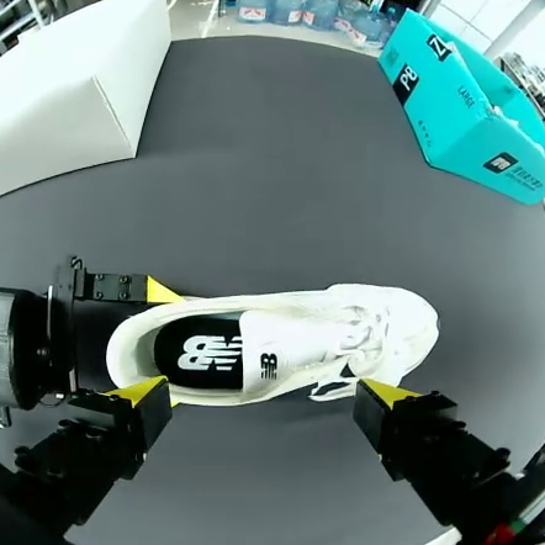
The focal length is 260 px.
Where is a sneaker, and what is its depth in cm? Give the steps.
Position in the image: (229, 350)
Opposite edges: (267, 295), (277, 395)
Apparent size = sqrt((277 - 267)^2 + (395 - 295)^2) = 100 px
Physical size: about 7.2 cm
Depth = focal length * physical size / apparent size = 260 * 7.2 / 100 = 18.7 cm
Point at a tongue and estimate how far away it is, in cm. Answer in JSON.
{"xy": [282, 342], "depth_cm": 17.9}
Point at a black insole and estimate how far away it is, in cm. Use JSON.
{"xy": [197, 348], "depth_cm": 20.2}
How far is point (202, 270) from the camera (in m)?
0.25
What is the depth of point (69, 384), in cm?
14.1
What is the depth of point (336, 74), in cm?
31.2
